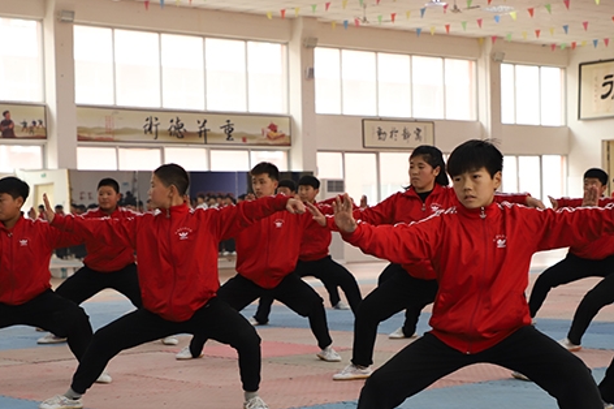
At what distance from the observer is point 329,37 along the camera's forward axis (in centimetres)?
2560

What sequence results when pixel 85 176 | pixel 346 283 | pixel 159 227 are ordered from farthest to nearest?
pixel 85 176 → pixel 346 283 → pixel 159 227

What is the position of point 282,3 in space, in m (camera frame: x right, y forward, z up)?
(-0.51, 22.88, 4.26)

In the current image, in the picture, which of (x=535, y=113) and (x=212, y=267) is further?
(x=535, y=113)

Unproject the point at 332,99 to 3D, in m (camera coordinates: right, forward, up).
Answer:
(0.61, 26.16, 2.54)

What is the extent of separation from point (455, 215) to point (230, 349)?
5002mm

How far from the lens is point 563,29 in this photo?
2720 cm

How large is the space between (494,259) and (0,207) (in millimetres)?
3860

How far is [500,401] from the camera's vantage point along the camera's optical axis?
21.2 feet

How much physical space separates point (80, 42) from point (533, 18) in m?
10.7

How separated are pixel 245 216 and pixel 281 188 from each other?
4.72m

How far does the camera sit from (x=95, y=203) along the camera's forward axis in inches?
767

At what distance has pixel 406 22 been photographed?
84.0 feet

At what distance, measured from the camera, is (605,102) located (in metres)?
30.2

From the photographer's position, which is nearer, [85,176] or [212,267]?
[212,267]

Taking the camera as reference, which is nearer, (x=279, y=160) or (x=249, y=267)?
(x=249, y=267)

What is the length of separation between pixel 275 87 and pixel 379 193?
4062mm

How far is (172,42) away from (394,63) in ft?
21.4

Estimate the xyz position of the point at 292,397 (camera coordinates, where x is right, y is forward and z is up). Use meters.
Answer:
(-0.09, 6.77, -1.22)

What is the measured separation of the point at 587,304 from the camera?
27.8ft

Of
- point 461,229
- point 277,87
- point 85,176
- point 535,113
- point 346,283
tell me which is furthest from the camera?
point 535,113

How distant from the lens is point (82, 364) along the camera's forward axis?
6332 mm

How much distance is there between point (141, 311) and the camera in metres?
6.28
